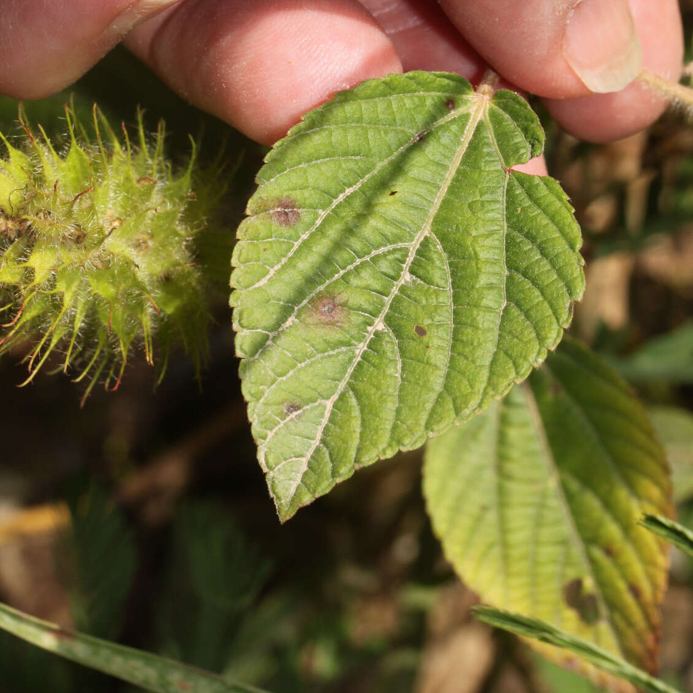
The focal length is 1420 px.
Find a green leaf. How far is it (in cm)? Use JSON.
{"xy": [395, 274], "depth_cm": 12.9}
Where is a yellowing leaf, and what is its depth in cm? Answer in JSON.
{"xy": [561, 506], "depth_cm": 15.7}
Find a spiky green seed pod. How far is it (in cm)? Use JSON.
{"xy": [78, 245], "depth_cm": 14.0}
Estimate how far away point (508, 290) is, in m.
0.130
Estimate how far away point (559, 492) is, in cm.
15.8
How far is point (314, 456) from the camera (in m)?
0.122
